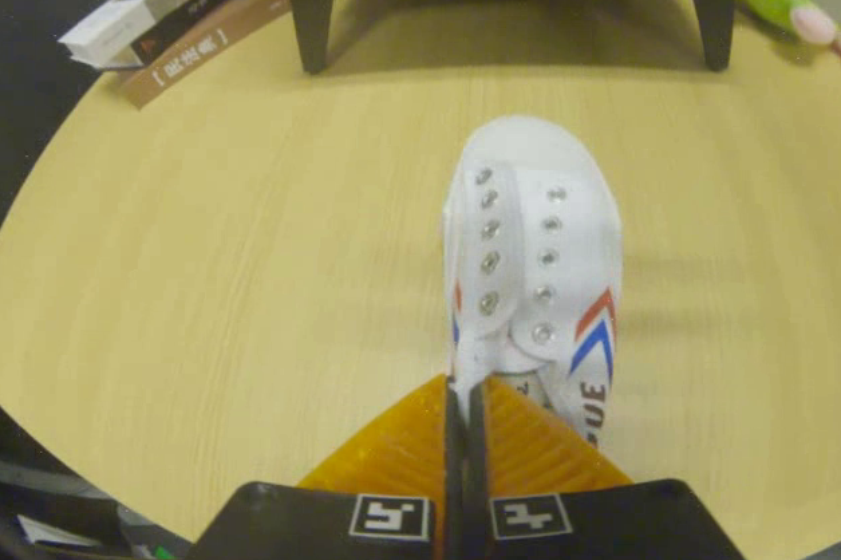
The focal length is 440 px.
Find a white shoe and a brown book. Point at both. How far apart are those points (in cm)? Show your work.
White shoe: at (528, 213), depth ≈ 14.9 cm
Brown book: at (255, 10), depth ≈ 41.6 cm
Offset across the image ≈ 37.6 cm
Depth offset = 41.6 − 14.9 = 26.7 cm
Total distance = √(offset across the image² + depth offset²) = √(37.6² + 26.7²) = 46.1 cm
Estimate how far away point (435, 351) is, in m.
0.203
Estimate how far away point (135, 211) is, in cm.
29.4
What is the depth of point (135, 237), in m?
0.277
